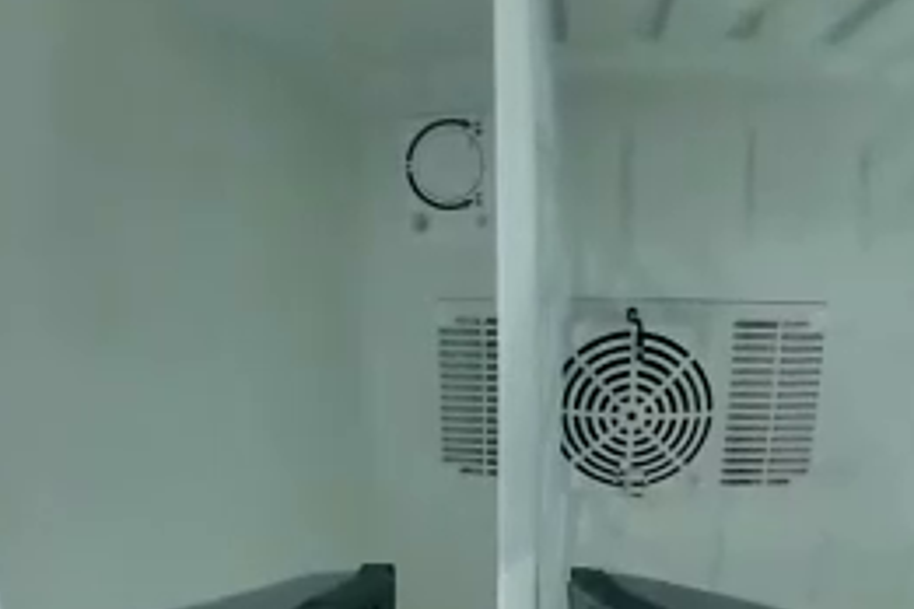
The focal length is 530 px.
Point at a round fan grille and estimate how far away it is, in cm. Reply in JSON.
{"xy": [635, 404], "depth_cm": 24.9}
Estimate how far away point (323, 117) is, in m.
0.24
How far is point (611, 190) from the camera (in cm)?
24.1
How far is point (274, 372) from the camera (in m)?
0.22
